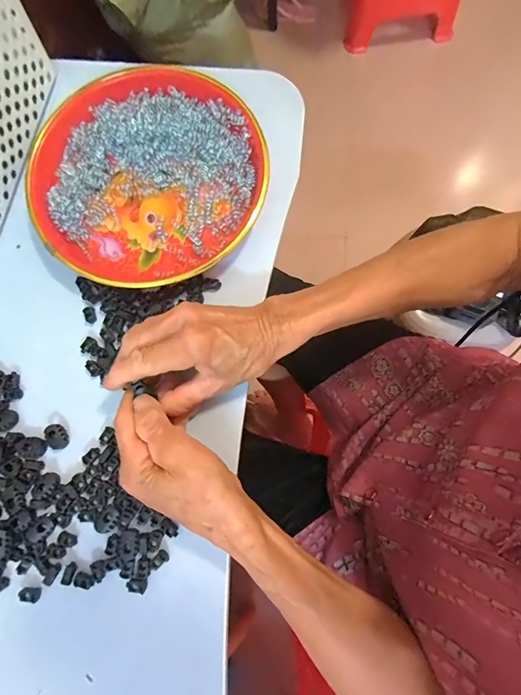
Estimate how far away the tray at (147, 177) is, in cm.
34.7
